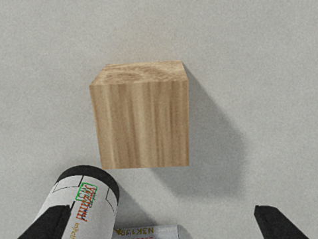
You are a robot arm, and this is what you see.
1. Is the distance from the camera to the cube at pixel (141,115) smaller than the distance from the camera to the surface at (206,223)?
yes
2. Is the distance from the camera to the surface at (281,96) smaller than the distance from the camera to the surface at (165,68)?
no
3. Is the distance from the camera to the surface at (292,52) smaller than the distance from the camera to the battery at pixel (148,232)?
yes
4. Is the distance from the camera to the surface at (252,173) smaller than the distance from the camera to the surface at (117,105)?
no
5. Can you tell how far the surface at (190,133) is from the camera? I need it in cm. Digits only.
21.7
6. In the actual world, the battery at pixel (148,232) is how far from the surface at (165,68)? I need it in cm. Digits only.
14.9
